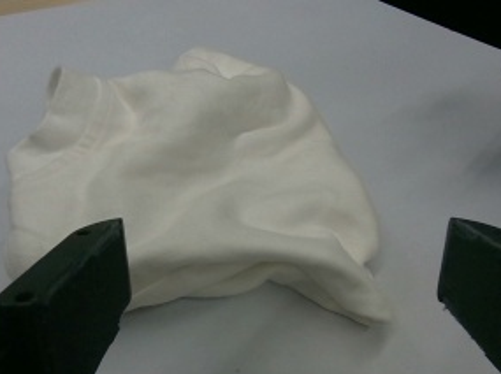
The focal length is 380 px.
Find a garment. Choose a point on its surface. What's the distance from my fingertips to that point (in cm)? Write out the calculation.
Where the fingertips would meet: at (289, 233), depth ≈ 11.2 cm
Garment: at (208, 176), depth ≈ 18.4 cm
Ahead = object depth - fingertip depth = 18.4 - 11.2 = 7.2 cm
Right of the fingertips ≈ -3.2 cm
Down from the fingertips ≈ -2.3 cm
Straight-line distance = sqrt(ahead^2 + right^2 + down^2) = sqrt(7.2^2 + (-3.2)^2 + (-2.3)^2) = 8.2 cm
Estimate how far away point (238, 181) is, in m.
0.187
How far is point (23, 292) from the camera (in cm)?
6.2
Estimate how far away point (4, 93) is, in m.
0.254
